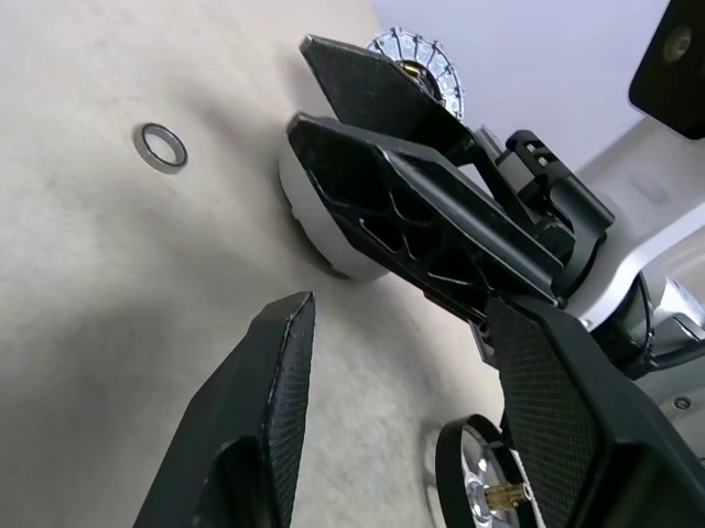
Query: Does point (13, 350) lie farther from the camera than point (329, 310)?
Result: Nope.
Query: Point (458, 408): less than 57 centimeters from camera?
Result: Yep.
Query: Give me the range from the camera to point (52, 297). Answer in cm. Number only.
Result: 10.7
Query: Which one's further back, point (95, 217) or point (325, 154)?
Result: point (95, 217)
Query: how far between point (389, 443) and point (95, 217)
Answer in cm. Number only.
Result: 14.8
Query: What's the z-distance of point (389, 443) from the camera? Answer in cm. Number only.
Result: 19.3
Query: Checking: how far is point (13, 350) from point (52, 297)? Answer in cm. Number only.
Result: 1.6
